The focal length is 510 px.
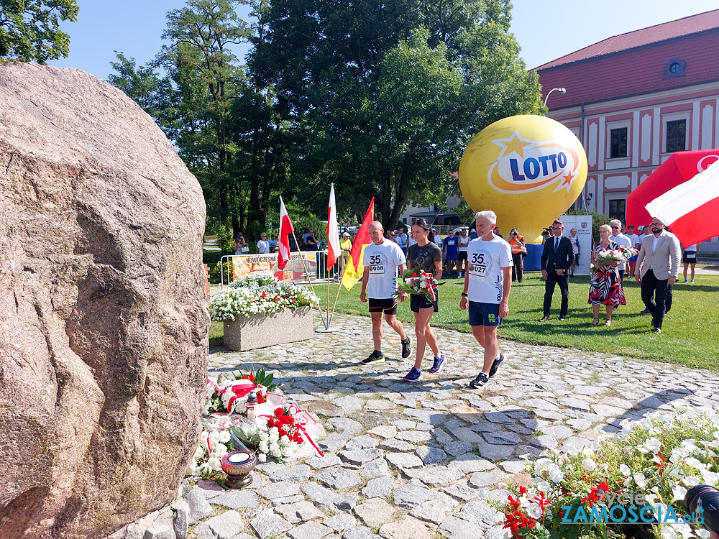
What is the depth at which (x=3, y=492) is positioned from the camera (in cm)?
210

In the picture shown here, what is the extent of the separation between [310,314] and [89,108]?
6.11 metres

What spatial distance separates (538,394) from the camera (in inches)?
227

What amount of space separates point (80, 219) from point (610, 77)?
1519 inches

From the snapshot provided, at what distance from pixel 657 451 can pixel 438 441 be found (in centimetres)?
223

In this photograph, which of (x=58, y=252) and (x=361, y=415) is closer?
(x=58, y=252)

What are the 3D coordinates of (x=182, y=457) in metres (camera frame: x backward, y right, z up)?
(-2.97, -1.03, -1.10)

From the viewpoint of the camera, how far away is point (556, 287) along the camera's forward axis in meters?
14.8

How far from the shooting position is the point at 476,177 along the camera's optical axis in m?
14.7

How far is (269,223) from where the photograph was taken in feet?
99.4

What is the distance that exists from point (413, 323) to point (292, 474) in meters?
6.54

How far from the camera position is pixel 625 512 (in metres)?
2.16

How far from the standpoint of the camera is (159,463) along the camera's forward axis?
2.81 m

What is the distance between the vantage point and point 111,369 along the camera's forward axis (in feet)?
8.18

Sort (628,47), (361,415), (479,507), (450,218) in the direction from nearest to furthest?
(479,507), (361,415), (628,47), (450,218)

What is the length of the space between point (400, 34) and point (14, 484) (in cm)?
2230

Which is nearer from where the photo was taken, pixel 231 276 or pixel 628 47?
pixel 231 276

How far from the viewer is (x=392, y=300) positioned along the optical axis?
6.79 meters

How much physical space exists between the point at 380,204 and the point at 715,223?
18227mm

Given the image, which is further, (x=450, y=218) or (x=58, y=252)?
(x=450, y=218)

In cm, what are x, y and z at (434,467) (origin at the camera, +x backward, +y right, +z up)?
(-399, 59, -156)

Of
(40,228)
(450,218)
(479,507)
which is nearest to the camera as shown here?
(40,228)

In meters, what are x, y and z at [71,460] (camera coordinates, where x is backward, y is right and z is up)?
(-2.35, -1.33, -0.88)
